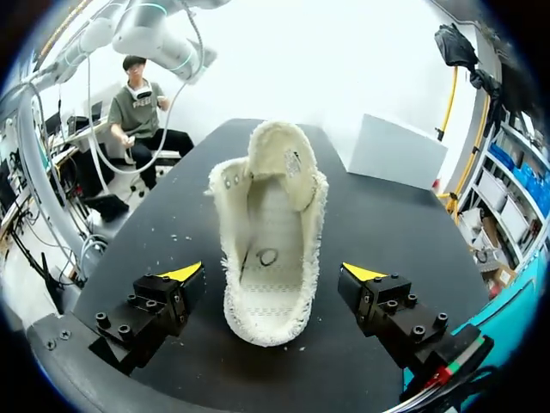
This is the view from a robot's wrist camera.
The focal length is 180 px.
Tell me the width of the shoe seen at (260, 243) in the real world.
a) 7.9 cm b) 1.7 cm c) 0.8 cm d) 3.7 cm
a
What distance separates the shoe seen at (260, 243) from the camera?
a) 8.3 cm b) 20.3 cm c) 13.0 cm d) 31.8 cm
b
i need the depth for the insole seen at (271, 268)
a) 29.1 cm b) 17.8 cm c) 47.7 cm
b
